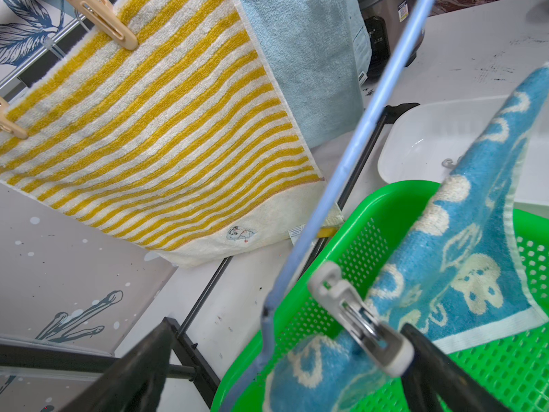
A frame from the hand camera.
How do I reposition the tool tip sideways and up or down so it's aimed at the green basket at column 546, row 368, in metres? Leave out the unit. Count right and down as positive.
0.248, 0.142
Q: lateral offset of the pale plastic clothespin at column 385, row 345 from the end effector's fingertips. Measure in metres. Leave out the unit. Positive means right.
0.036
Is the green basket at column 546, row 368 still farther away than 0.1 meters along the line the tool tip is pointing? Yes or no?
No
